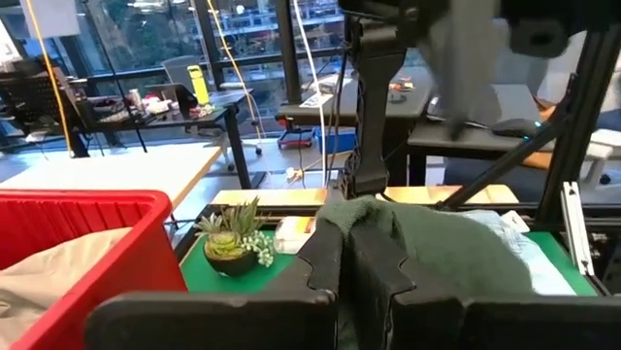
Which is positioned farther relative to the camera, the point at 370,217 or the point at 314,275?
the point at 370,217

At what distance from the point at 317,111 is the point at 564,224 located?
2.277 ft

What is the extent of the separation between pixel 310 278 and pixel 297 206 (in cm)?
69.1

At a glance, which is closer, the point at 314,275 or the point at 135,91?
the point at 314,275

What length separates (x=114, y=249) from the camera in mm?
344

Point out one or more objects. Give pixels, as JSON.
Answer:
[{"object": "green cloth", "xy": [437, 258]}]

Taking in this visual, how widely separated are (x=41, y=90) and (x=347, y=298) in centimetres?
216.4

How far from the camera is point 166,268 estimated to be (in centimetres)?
43.7

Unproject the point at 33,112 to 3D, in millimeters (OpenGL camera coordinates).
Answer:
(-1518, 359, -1685)

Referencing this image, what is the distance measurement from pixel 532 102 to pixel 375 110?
87.9 cm

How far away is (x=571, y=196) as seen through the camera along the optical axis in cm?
53.4

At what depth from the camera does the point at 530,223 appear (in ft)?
1.98

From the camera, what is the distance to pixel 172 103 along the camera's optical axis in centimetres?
200.1

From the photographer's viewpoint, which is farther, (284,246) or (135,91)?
(135,91)

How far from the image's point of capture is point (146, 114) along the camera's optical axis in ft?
6.22

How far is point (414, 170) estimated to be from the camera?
97.8 centimetres

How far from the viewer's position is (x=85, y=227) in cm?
46.4

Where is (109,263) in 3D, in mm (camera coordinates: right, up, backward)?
(-213, -89, -324)
